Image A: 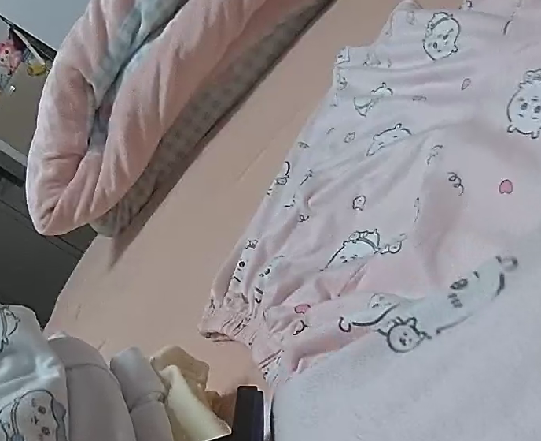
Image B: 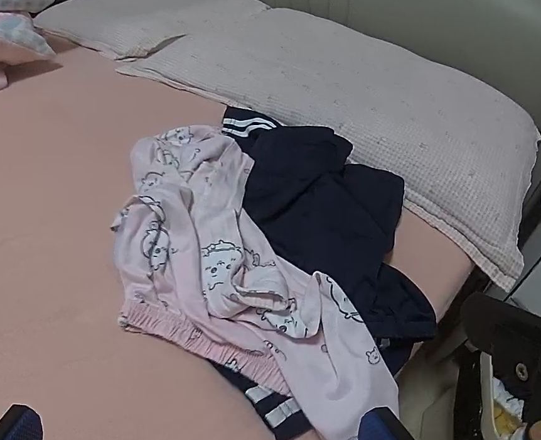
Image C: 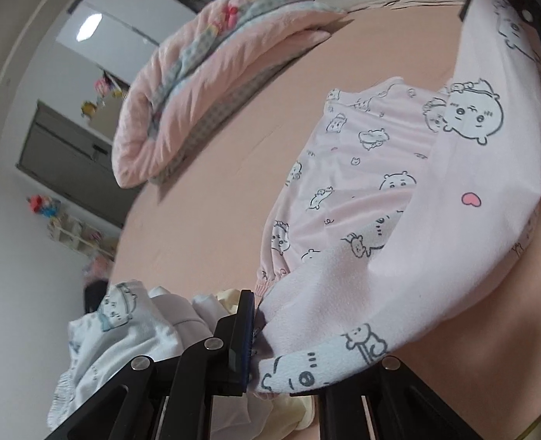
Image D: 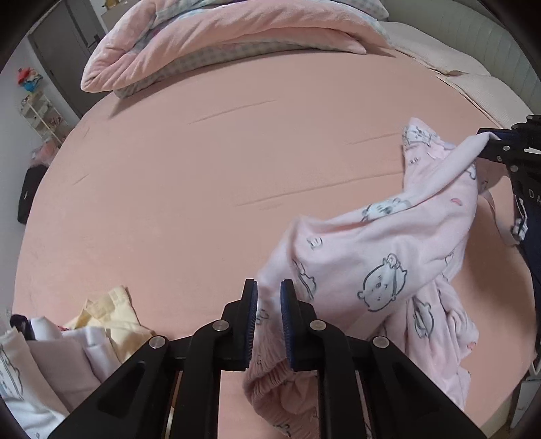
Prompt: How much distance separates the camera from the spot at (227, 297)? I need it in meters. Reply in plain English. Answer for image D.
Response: The spot at (227, 297) is at a depth of 0.169 meters.

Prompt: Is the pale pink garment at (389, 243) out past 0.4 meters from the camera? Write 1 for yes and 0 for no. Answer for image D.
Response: 0

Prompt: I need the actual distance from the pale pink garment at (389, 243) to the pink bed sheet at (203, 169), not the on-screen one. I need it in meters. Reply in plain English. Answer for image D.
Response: A straight line from the pale pink garment at (389, 243) to the pink bed sheet at (203, 169) would be 0.218 meters long.

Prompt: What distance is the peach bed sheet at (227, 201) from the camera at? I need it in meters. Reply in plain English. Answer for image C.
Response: The depth of the peach bed sheet at (227, 201) is 0.445 meters.

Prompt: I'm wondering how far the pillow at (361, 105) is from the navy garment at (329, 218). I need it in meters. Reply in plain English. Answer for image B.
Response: The distance from the navy garment at (329, 218) to the pillow at (361, 105) is 0.263 meters.

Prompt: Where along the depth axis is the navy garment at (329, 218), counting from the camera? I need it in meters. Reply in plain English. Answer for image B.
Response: In camera coordinates, the navy garment at (329, 218) has a depth of 0.345 meters.

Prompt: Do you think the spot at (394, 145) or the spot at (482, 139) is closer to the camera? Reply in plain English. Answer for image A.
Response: When the spot at (394, 145) and the spot at (482, 139) are compared by distance to the camera, the closer is the spot at (482, 139).

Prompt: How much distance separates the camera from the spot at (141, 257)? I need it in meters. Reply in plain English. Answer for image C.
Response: The z-distance from the camera to the spot at (141, 257) is 0.689 meters.

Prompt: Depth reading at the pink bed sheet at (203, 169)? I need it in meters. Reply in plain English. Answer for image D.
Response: Measured from the camera, the pink bed sheet at (203, 169) is 0.242 meters away.

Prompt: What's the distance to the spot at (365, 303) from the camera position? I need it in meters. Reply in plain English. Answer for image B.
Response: The depth of the spot at (365, 303) is 0.284 meters.

